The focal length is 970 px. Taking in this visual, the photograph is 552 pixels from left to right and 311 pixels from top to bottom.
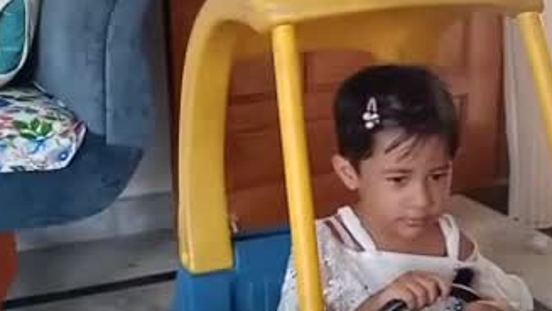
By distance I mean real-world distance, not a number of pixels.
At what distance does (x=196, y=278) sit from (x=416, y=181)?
356mm

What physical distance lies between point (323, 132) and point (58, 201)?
96 cm

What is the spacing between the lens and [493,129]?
2902 mm

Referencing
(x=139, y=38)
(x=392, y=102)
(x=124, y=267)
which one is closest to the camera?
(x=392, y=102)

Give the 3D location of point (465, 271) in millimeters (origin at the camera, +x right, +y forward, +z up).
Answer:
(265, 1357, -162)

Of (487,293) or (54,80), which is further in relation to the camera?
(54,80)

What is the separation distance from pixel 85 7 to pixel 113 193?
1.19ft

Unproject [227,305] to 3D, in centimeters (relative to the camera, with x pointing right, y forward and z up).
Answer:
(-7, 143, -22)

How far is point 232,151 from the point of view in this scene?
253 centimetres

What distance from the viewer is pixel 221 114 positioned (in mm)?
1388

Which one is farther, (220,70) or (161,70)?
(161,70)

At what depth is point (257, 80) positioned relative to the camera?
253 cm

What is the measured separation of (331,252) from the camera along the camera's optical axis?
1365 mm

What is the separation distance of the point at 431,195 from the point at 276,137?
1298mm

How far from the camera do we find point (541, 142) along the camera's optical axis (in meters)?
2.61

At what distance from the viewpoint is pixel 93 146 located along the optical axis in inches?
74.5

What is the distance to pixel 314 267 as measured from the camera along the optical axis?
3.51 feet

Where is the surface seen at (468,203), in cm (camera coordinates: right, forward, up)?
(57, 286, -14)

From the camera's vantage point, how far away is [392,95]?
4.25 feet

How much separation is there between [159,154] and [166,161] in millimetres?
27

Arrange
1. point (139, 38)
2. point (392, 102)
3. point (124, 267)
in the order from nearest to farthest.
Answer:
point (392, 102), point (139, 38), point (124, 267)

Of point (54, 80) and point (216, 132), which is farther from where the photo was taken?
point (54, 80)

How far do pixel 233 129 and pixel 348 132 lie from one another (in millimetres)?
1203
